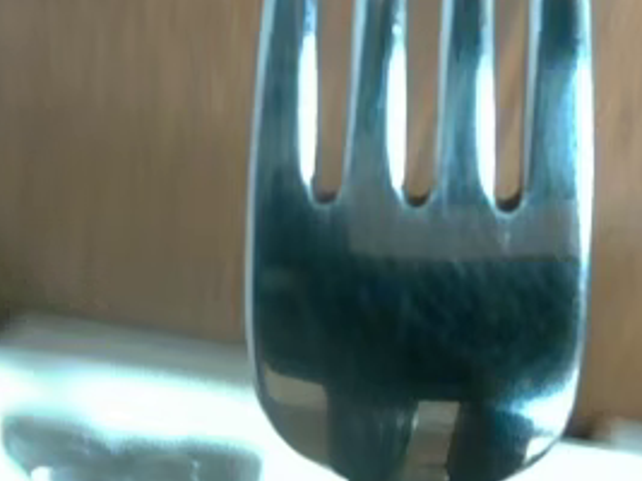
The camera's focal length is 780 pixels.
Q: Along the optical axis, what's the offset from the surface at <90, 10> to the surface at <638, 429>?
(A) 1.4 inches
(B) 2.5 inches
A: B
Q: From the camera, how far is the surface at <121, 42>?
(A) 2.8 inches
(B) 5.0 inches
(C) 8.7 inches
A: C
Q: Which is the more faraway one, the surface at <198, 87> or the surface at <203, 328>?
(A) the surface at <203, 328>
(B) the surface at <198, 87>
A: A
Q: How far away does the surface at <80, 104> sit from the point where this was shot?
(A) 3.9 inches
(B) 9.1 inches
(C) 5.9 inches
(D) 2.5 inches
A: B
